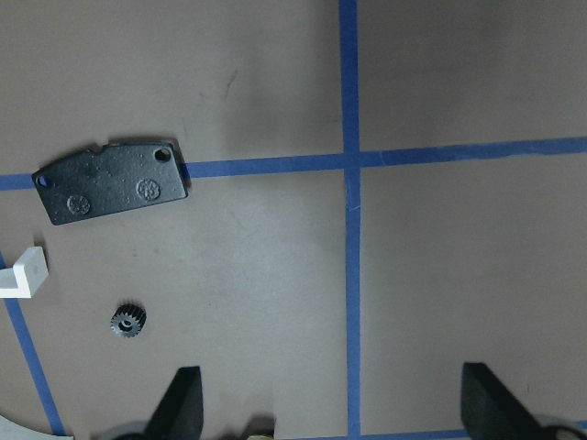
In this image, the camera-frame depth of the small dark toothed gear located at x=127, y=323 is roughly 30 centimeters.
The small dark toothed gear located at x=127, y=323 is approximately 2 centimeters in width.
